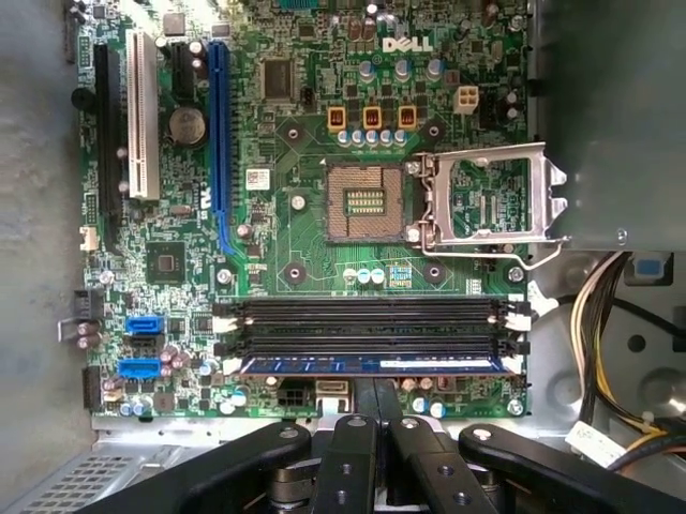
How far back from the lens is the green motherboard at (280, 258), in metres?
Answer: 0.231 m
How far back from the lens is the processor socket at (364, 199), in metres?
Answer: 0.227 m
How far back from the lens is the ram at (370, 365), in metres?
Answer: 0.212 m
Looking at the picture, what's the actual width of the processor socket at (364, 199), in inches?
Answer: 1.6 in
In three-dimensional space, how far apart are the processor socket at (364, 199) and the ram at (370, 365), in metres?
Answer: 0.087 m
